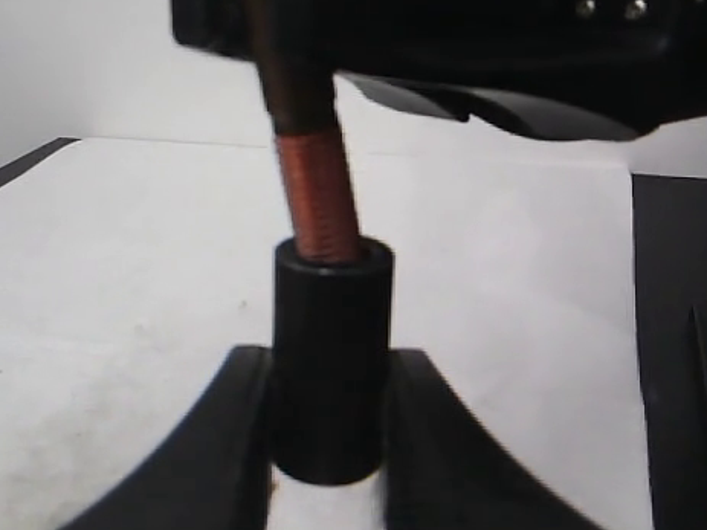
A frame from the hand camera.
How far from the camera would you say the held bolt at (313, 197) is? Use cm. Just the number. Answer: 10.0
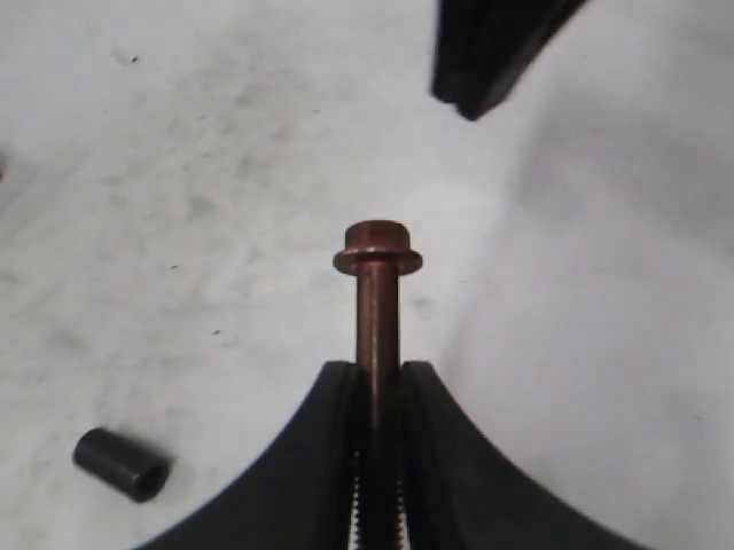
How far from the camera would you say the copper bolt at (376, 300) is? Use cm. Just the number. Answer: 11.6
